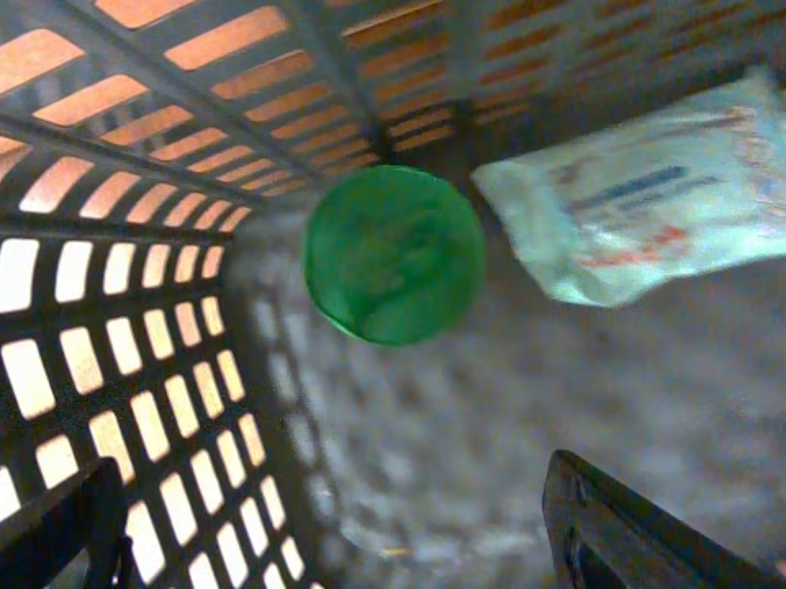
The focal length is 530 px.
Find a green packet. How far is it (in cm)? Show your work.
Location: (691, 193)
Opposite edges: (635, 120), (690, 276)
Size in the image = sqrt((690 - 635)^2 + (276 - 120)^2) = 165 px
Real size ≈ 7.4 cm
Depth = focal length * real size / size in the image = 530 * 7.4 / 165 = 23.8 cm
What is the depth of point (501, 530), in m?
0.286
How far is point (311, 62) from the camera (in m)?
0.146
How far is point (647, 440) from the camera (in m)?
0.265
